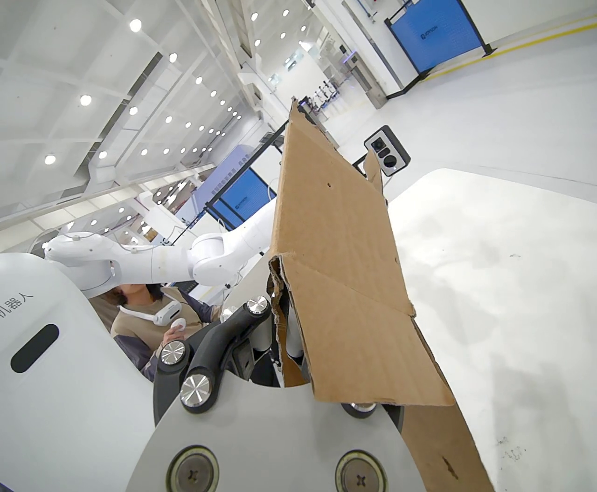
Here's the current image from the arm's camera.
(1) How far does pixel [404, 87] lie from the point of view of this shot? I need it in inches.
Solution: 139.1in
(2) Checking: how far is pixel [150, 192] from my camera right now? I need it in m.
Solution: 4.870m
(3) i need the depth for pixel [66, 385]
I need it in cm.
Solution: 27.3cm
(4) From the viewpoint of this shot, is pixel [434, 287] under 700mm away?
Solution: Yep
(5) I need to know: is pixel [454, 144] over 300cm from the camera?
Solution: Nope
